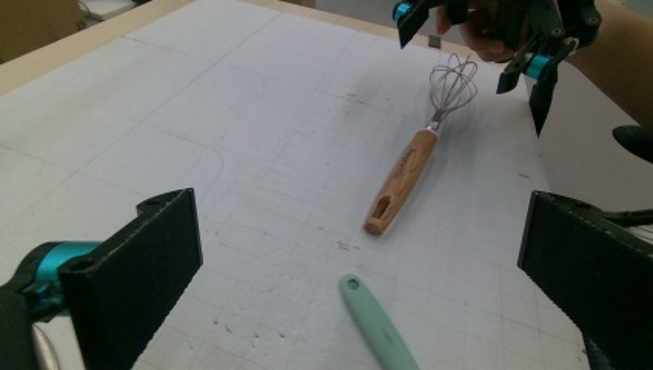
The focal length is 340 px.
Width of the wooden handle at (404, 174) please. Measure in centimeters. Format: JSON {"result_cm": 1.9}
